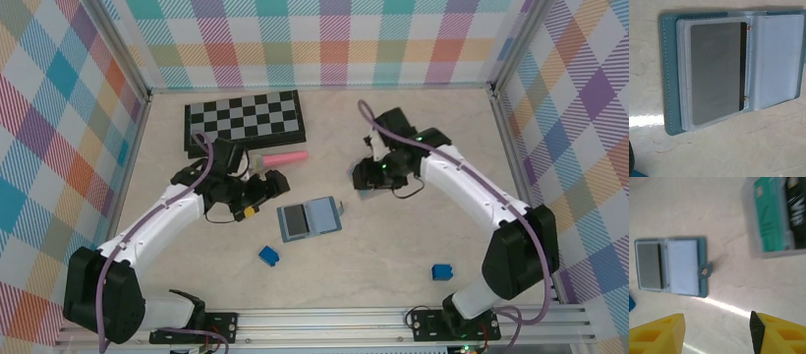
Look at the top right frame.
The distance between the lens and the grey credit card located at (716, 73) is 20.8 centimeters.
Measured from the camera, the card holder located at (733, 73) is 21.9 centimeters away.
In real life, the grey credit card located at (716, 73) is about 8.6 centimeters long.
